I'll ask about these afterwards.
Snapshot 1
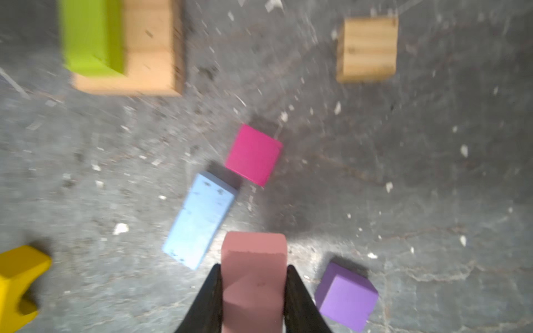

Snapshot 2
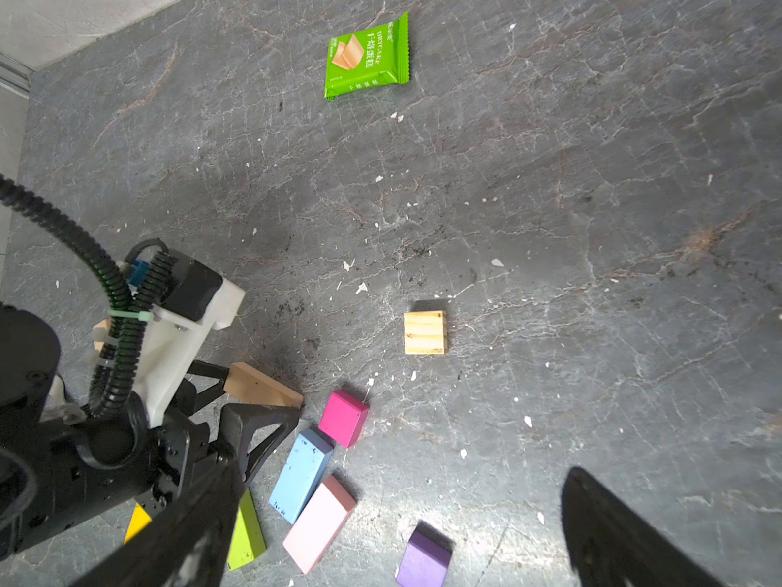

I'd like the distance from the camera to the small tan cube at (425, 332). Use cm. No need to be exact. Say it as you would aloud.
twenty-four centimetres
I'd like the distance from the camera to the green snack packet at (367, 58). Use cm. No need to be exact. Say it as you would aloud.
twenty-nine centimetres
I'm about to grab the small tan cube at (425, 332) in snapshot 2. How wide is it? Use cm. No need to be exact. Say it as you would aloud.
three centimetres
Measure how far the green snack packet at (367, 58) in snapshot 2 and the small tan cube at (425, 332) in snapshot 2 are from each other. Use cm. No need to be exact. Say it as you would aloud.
twenty-three centimetres
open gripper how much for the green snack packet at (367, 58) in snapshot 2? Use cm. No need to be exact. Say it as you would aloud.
five centimetres
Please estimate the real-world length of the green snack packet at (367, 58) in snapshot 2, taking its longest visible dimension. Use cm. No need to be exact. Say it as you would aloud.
eight centimetres
